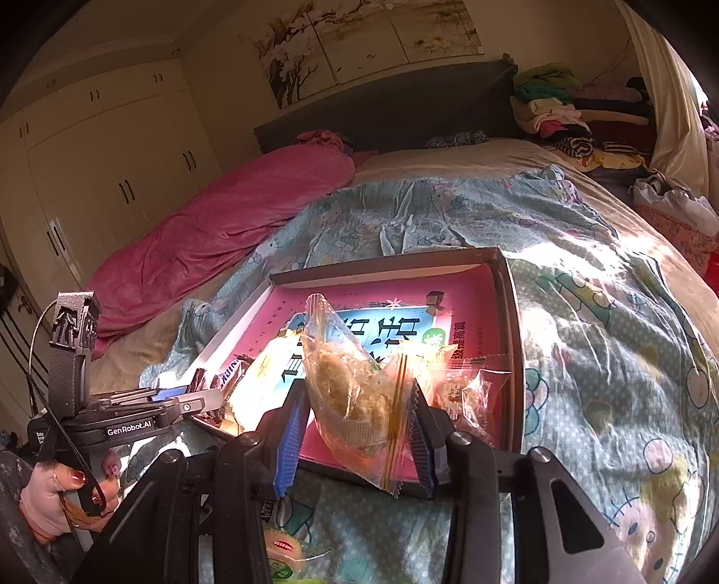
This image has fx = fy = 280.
Find the depth of the spot at pixel column 124, row 279.
A: 0.526 m B: 0.372 m C: 0.742 m
Answer:
A: 0.526 m
How distant is the spot at pixel column 304, row 180 from the spot at pixel column 265, row 100?
A: 1.943 m B: 1.337 m
Answer:
A: 1.943 m
When you look at this picture and think about how far things are from the camera, which would you say is nearer, the spot at pixel column 312, row 127 or the spot at pixel column 318, row 289?
A: the spot at pixel column 318, row 289 B: the spot at pixel column 312, row 127
Answer:
A: the spot at pixel column 318, row 289
How far off is the spot at pixel column 304, row 180 from whoever took this picture?
A: 0.413 m B: 1.710 m C: 3.482 m D: 0.840 m
Answer:
D: 0.840 m
